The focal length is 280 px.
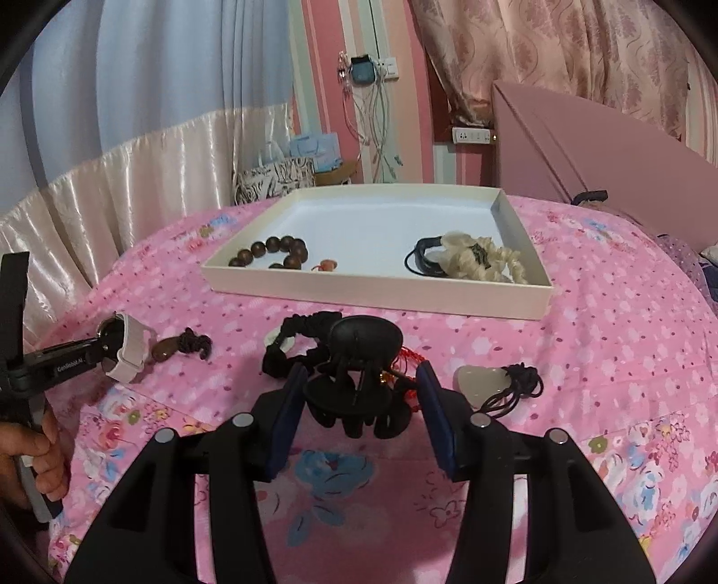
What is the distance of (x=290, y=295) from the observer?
245 millimetres

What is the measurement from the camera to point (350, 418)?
92 mm

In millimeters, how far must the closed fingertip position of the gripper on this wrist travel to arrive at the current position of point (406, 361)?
59

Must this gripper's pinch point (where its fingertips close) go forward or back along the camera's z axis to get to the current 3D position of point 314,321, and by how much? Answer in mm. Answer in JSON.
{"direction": "forward", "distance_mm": 74}

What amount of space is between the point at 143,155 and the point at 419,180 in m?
0.953

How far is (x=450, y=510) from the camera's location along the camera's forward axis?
9.8 centimetres

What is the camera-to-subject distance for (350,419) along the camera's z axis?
0.301ft

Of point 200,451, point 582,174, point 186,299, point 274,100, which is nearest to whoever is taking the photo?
point 200,451

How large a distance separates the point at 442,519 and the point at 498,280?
0.174m

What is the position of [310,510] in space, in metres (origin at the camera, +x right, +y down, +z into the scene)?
(-0.024, 0.107, 0.105)

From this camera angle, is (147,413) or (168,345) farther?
(168,345)

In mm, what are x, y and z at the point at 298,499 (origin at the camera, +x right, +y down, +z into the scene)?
(-31, 105, 110)

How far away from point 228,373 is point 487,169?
1.104 meters

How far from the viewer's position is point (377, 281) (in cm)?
20.9

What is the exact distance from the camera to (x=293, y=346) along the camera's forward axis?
0.672 ft

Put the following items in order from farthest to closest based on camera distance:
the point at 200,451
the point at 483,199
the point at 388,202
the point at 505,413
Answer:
1. the point at 388,202
2. the point at 483,199
3. the point at 505,413
4. the point at 200,451

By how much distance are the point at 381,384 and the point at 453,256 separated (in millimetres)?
162

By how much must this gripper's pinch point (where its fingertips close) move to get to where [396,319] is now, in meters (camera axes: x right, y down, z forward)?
(0.028, -0.017, 0.086)

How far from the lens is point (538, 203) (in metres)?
0.362

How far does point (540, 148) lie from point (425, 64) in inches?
20.21

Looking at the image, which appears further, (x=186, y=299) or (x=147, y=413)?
(x=186, y=299)

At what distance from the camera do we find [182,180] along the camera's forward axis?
0.552 m

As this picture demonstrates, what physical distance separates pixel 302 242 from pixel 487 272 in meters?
0.200

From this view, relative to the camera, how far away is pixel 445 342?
190 millimetres

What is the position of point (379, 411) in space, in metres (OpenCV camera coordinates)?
(0.007, 0.040, 0.090)

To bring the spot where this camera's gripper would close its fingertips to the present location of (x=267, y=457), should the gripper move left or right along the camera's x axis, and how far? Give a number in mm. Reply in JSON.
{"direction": "left", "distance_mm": 26}

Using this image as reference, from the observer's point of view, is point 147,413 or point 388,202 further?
point 388,202
